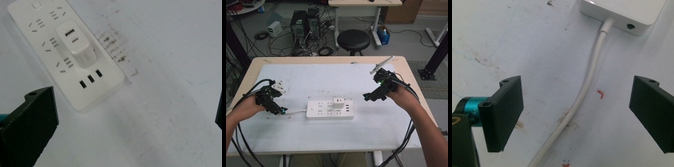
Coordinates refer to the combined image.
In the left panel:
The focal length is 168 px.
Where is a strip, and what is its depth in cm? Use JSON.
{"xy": [68, 61], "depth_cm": 24.6}
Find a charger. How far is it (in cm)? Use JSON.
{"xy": [75, 46], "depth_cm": 21.4}
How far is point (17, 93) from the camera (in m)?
0.261
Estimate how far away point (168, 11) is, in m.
0.306
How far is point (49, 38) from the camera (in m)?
0.256
